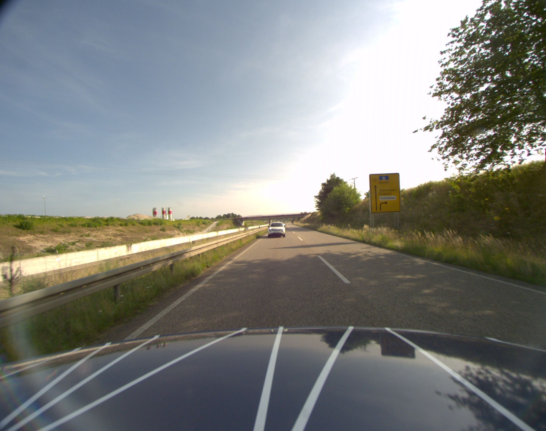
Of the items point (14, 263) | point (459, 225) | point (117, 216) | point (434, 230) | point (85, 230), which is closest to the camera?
point (459, 225)

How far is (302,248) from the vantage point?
12793 mm

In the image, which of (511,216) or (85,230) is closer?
(511,216)

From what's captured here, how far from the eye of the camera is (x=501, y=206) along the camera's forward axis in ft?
33.8

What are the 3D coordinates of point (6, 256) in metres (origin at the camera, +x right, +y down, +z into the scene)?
(-38.54, 6.02, 31.46)

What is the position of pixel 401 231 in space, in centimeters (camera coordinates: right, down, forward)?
(966, 120, 1502)

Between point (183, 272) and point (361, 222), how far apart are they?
76.9ft

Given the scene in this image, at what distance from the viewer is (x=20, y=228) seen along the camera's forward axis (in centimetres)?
4005

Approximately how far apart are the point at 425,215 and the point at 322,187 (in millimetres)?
41992

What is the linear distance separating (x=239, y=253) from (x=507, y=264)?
10.2 metres

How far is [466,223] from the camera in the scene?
36.6 ft

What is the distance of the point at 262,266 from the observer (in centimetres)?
774

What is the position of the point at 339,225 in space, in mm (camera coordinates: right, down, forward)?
(10947, 1673, 33193)

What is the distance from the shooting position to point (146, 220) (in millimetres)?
79091

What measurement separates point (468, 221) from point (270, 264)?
11.7 metres

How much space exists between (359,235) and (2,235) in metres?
55.2

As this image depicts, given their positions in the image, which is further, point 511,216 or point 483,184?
point 483,184

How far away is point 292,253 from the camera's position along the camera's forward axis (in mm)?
10697

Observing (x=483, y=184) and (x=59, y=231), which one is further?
(x=59, y=231)

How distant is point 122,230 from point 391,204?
2688 inches

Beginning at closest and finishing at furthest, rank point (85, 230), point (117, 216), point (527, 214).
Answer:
point (527, 214) < point (85, 230) < point (117, 216)

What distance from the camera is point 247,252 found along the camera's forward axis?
11.4 metres

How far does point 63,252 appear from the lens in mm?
32033
